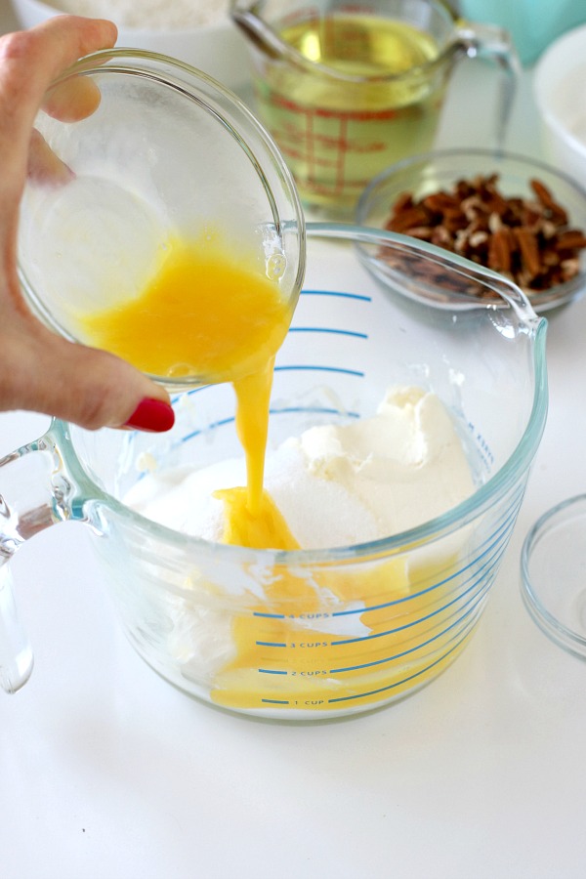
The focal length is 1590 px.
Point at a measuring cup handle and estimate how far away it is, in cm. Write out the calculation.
Pixel: (503, 60)
Opposite edges: (482, 24), (502, 148)
Apparent span = √((502 - 482)² + (148 - 24)²) = 126 px
Actual span ≈ 7.0 cm
Depth = focal length · actual span / apparent span = 1590 · 7.0 / 126 = 88.3 cm
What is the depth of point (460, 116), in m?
1.010
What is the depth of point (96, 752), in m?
0.645
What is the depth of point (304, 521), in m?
0.665
